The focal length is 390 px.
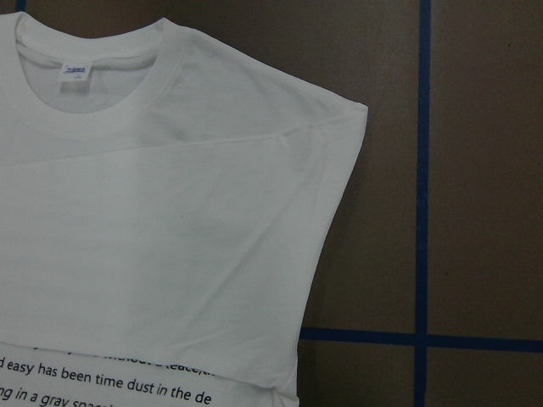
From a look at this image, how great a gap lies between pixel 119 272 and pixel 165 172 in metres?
0.10

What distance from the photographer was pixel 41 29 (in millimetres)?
389

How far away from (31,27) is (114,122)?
0.14m

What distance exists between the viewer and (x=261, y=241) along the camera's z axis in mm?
349

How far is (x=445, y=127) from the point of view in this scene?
35.0cm

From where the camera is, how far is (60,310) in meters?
0.35

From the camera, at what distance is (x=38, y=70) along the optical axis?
1.261 ft

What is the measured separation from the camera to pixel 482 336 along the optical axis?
0.33 metres

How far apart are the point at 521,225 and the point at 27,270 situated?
442 millimetres

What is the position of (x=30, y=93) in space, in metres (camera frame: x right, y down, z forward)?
(-0.236, -0.106, 0.382)

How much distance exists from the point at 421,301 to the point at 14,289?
365mm

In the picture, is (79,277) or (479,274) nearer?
(479,274)

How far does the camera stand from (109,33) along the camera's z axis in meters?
0.38

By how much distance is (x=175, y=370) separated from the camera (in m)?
0.34

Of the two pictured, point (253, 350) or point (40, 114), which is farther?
point (40, 114)

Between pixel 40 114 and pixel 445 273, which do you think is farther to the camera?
pixel 40 114

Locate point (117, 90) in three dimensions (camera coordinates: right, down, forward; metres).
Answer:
(-0.149, -0.107, 0.376)
